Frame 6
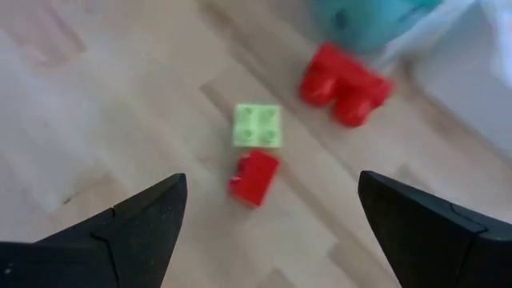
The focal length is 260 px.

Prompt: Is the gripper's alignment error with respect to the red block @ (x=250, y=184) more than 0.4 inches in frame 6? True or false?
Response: true

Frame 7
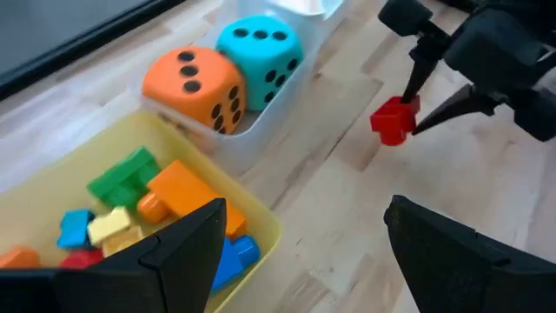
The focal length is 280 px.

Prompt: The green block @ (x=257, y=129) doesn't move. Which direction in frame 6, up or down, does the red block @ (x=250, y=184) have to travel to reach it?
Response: up

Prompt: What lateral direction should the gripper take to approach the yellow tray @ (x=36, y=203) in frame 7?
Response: left

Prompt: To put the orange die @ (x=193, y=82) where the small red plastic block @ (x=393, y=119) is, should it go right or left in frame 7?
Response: right

